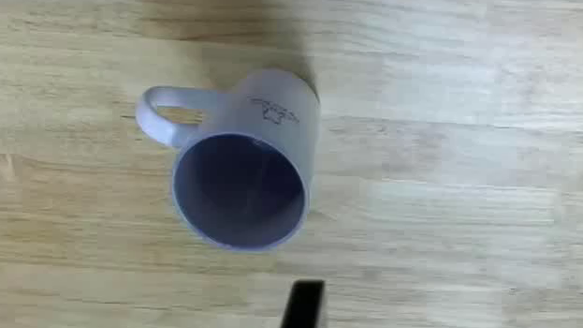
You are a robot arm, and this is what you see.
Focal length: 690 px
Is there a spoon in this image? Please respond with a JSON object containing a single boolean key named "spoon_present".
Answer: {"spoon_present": false}
Has the spot at pixel (552, 22) got more than 20cm of space between it and the camera?
Answer: yes
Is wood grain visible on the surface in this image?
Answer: Yes, it is visible.
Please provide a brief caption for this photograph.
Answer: A mug on a wooden surface
